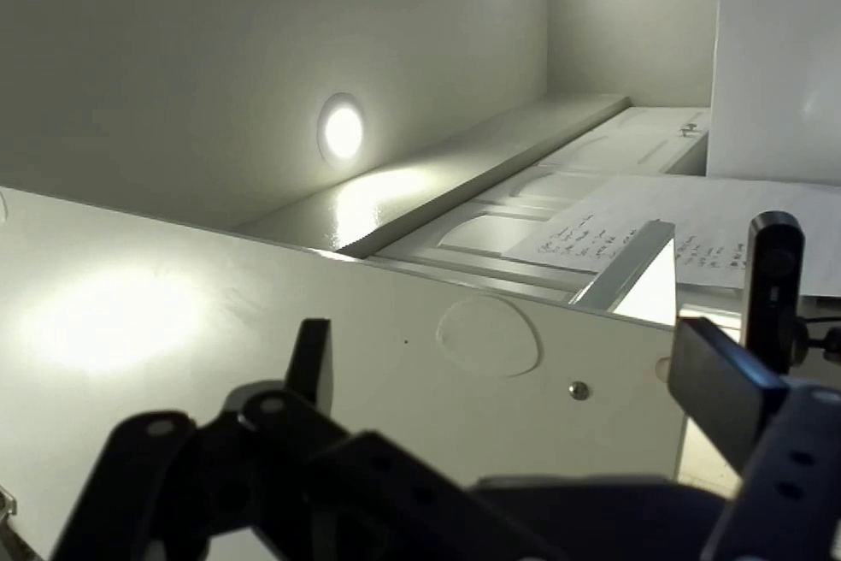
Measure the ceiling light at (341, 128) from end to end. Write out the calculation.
Actual size ≈ 17.1 cm
Edge pixels: (341, 93), (341, 162)
Size in pixels = 162 - 93 = 69 px
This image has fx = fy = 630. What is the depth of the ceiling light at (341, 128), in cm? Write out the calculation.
Depth = focal length × actual size / size in pixels = 630 × 17.1 / 69 = 156.1 cm
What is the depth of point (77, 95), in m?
1.096
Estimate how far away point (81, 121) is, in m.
1.113
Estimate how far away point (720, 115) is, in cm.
143.7
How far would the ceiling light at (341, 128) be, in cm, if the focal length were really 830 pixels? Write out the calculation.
Depth = focal length × actual size / size in pixels = 830 × 17.1 / 69 = 205.7 cm
